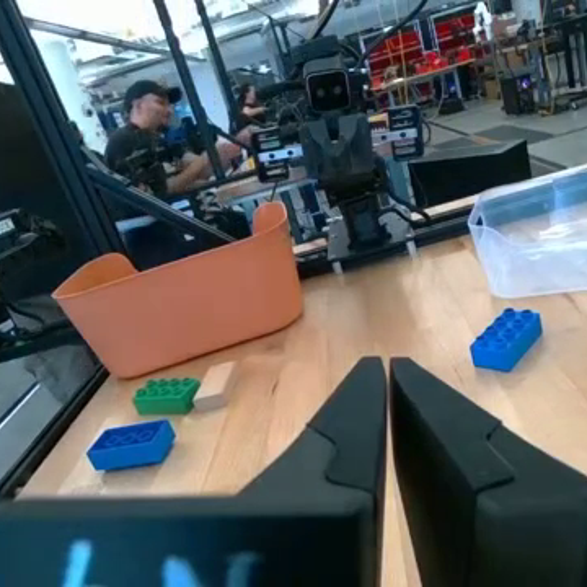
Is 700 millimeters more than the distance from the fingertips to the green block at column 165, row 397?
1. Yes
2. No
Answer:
1.
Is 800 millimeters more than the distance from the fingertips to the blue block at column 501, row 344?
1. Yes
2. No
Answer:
1.
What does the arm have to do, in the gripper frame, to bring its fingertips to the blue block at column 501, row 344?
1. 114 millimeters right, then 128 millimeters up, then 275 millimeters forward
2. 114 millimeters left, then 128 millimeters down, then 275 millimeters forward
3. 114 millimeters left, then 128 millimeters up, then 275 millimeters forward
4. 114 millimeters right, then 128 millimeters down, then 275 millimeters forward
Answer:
4.
